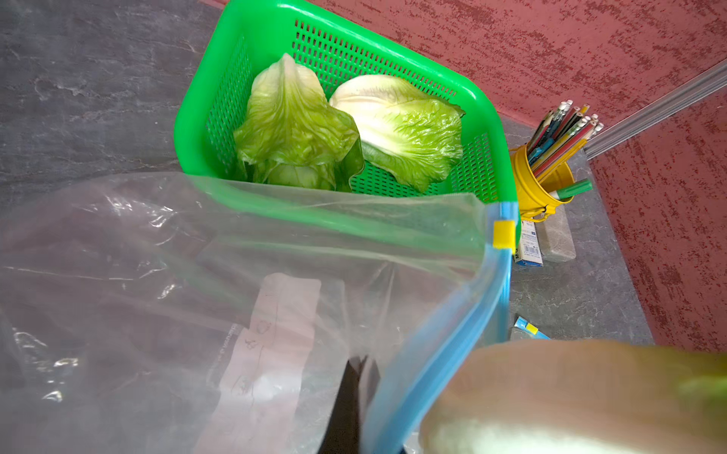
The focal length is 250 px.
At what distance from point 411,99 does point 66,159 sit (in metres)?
0.37

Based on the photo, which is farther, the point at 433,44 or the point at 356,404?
the point at 433,44

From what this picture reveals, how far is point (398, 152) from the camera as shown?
1.061ft

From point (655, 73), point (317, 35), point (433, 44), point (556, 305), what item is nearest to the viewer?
point (317, 35)

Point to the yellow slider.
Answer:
(504, 235)

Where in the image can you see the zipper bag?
(236, 252)

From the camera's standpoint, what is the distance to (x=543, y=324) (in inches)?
16.08

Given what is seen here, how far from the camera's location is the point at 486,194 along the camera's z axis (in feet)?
1.17

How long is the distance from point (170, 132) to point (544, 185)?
0.51 m

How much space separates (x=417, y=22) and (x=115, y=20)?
42.6 cm

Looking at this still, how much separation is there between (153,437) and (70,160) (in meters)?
0.26

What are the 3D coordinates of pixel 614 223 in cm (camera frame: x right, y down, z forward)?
(64.8, -0.5, 65.1)

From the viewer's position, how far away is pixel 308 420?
224mm

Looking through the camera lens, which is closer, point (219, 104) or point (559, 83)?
point (219, 104)

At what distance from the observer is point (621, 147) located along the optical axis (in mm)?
653

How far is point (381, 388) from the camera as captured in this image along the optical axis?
0.251ft

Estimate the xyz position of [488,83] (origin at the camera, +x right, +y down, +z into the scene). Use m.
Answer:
(0.268, -0.279, 0.534)

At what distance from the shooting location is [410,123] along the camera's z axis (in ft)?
1.03

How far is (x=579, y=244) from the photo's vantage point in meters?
0.52
